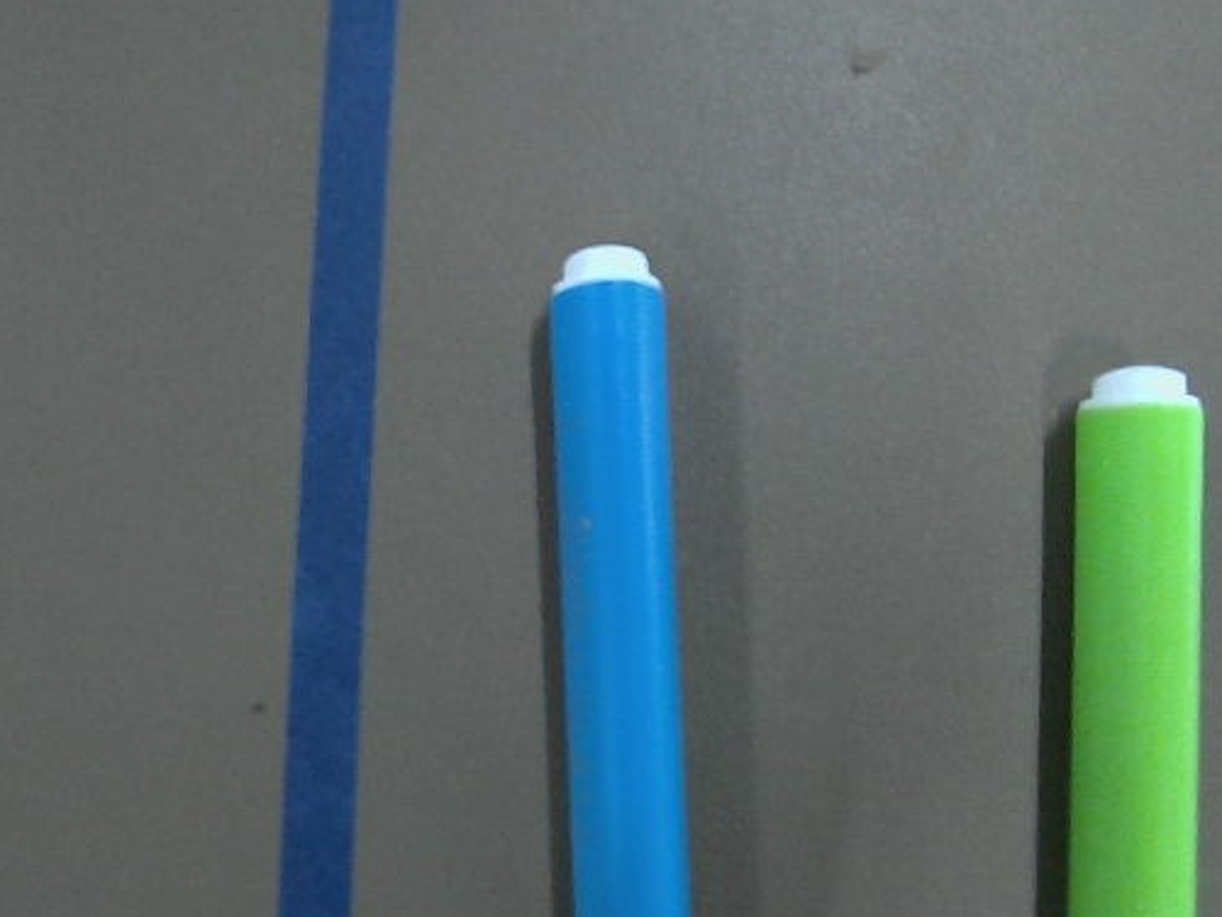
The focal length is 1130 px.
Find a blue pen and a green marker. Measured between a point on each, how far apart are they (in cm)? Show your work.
Blue pen: at (608, 308), depth ≈ 15.0 cm
Green marker: at (1137, 425), depth ≈ 15.1 cm
Offset in the image plane ≈ 7.3 cm
Depth offset = 15.1 − 15.0 = 0.1 cm
Total distance = √(offset in the image plane² + depth offset²) = √(7.3² + 0.1²) = 7.3 cm
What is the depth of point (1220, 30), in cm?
17.0
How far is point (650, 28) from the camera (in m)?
0.168
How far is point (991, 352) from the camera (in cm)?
16.5
